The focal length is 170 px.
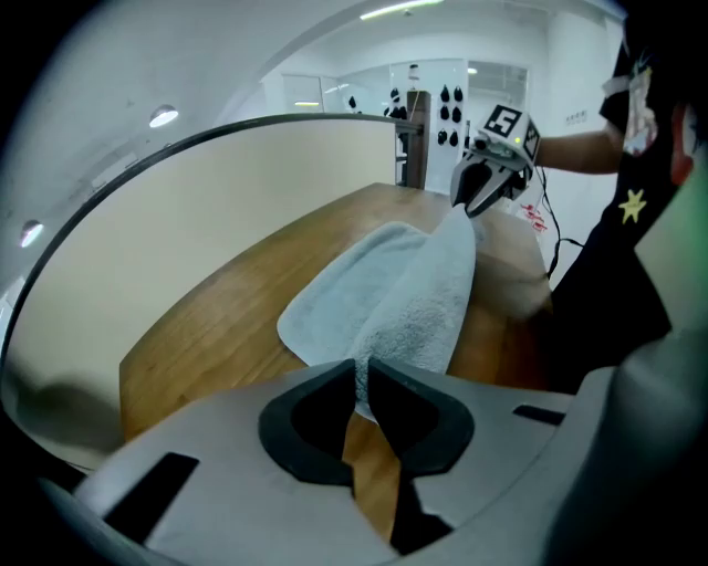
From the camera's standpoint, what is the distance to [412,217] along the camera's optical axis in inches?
15.60

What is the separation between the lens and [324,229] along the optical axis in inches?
14.99

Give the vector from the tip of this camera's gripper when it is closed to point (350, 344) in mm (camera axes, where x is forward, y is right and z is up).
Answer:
(72, -16, -19)

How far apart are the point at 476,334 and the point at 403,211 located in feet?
1.161

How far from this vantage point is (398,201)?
0.474 meters

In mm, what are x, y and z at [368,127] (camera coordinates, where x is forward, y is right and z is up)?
(485, 44, 568)

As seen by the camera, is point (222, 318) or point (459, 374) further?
point (222, 318)

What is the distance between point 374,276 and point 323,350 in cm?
12.8

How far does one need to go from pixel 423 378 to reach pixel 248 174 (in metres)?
0.443

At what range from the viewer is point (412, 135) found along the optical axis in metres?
0.864

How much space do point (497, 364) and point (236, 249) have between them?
1.662 ft

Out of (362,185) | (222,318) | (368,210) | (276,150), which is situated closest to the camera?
(222,318)

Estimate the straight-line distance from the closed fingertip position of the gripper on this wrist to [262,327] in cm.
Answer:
17.0

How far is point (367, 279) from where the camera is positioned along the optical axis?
247 millimetres

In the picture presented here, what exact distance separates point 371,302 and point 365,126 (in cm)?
63.9

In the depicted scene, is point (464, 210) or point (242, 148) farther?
point (242, 148)

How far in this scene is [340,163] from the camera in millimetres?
467

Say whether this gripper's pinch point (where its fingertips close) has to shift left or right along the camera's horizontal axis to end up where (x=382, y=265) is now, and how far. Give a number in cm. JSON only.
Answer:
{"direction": "right", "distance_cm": 3.2}

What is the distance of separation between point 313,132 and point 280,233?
0.296 metres

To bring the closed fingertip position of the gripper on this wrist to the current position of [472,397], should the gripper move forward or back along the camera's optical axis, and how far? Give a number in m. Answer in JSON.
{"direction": "back", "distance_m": 0.059}

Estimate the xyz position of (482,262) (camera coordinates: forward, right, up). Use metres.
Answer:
(0.263, 0.231, 0.034)

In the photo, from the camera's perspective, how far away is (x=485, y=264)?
25.8 cm

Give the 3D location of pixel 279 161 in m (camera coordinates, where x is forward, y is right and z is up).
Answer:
(0.327, -0.186, 0.286)

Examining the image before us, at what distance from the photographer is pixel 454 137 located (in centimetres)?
194.7

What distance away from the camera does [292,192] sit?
1.283ft

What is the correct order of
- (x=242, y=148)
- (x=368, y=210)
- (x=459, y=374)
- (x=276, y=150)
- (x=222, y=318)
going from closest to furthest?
(x=459, y=374) → (x=222, y=318) → (x=242, y=148) → (x=276, y=150) → (x=368, y=210)
